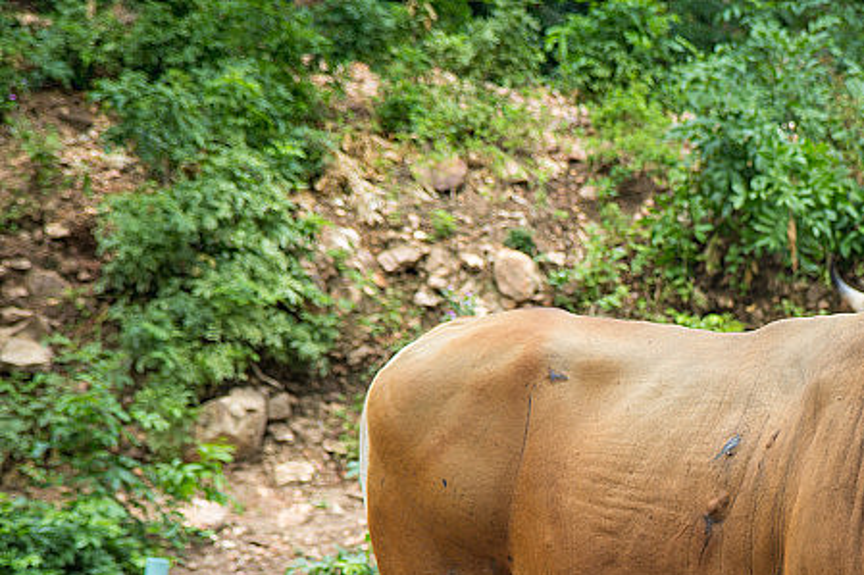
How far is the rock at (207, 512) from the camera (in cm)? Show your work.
Edges: (178, 510), (229, 520)
Real size ≈ 40.1 cm
Size in the image = √((229 - 178)² + (520 - 510)²) = 52 px
Focal length ≈ 2790 px
Distance from the camera = focal length × real size / size in the image = 2790 × 40.1 / 52 = 2151.5 cm
